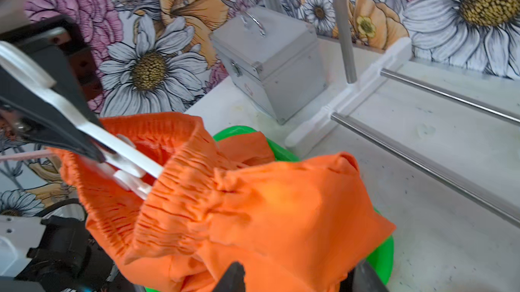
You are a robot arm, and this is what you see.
Question: Is the white plastic clothespin found on the right side of the jaws from the camera's view? Answer yes or no.
Answer: no

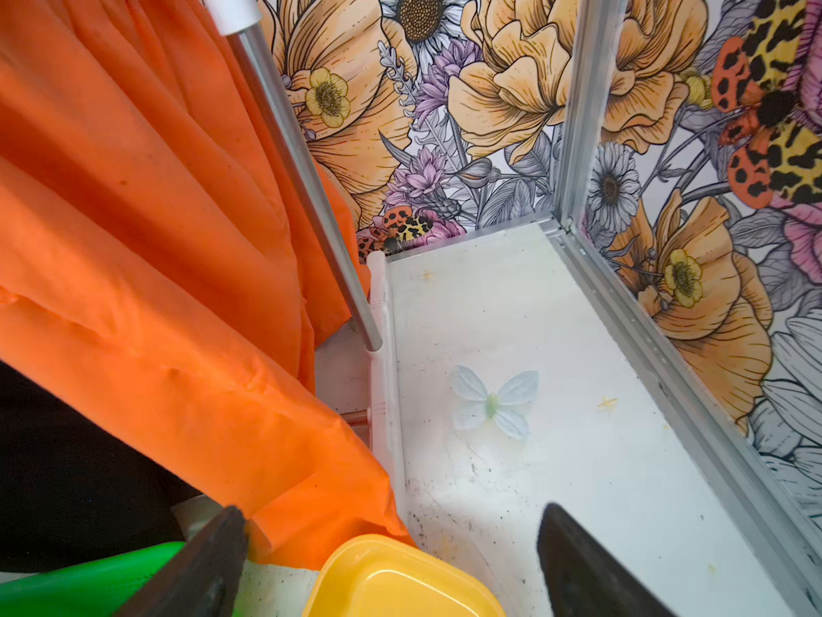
Question: Is the yellow tray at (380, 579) found on the right side of the jaws from the camera's view? Answer yes or no.
Answer: no

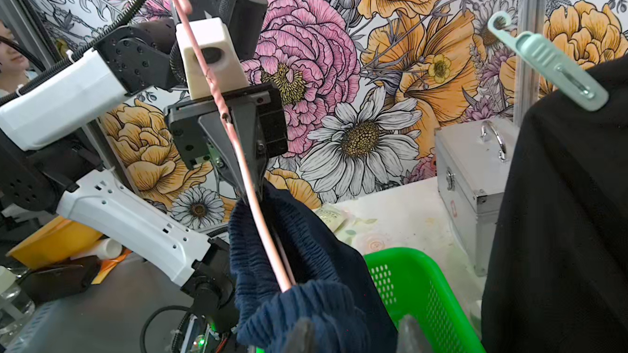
Question: Is the teal clothespin found on the right side of the jaws from the camera's view? Answer yes or no.
Answer: yes

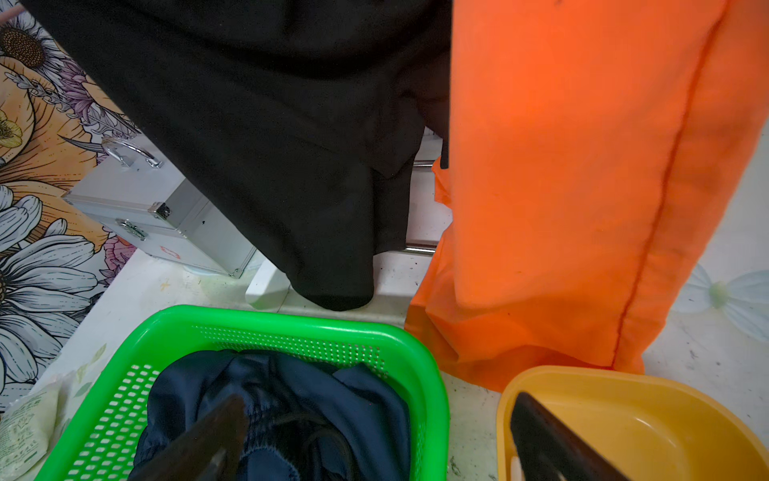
Question: Is the yellow tub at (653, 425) found on the right side of the jaws from the camera's view? Answer yes or no.
Answer: yes

